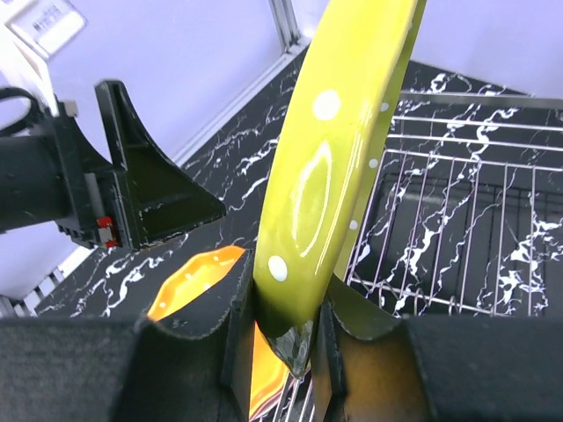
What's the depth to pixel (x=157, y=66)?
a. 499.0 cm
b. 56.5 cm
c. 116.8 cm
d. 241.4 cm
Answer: b
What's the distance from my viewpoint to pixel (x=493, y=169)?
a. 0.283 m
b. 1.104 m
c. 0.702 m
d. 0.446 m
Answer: d
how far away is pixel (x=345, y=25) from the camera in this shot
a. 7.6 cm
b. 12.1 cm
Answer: a
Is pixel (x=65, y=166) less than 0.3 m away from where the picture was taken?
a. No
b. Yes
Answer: b
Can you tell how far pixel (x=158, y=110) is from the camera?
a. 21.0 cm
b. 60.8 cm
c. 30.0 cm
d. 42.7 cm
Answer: b
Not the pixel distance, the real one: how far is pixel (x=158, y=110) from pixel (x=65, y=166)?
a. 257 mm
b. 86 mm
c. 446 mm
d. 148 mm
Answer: c
